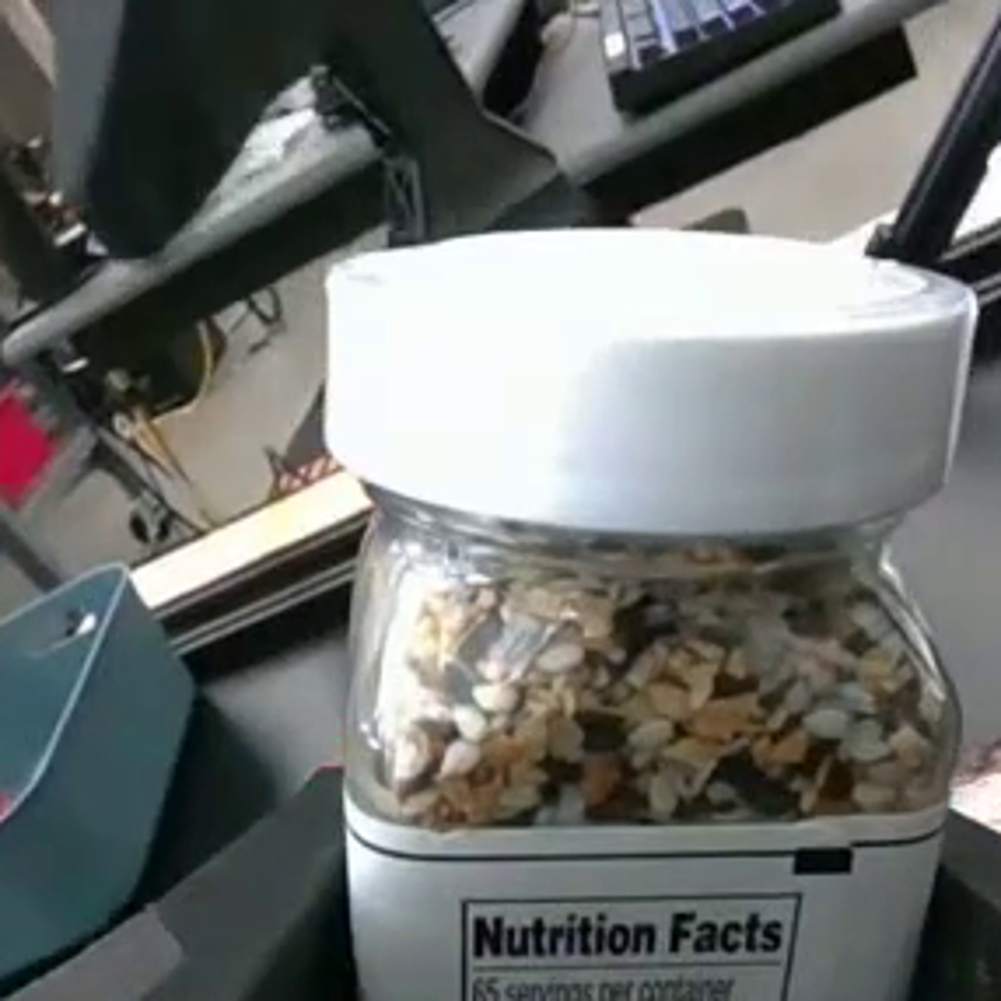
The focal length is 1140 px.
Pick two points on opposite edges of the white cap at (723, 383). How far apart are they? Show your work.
Physical size ≈ 4.2 cm
Edges: (330, 383), (964, 383)
Size in pixels = 964 - 330 = 634 px
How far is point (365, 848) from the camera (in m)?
0.079
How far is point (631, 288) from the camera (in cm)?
7.6
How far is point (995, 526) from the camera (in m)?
0.391
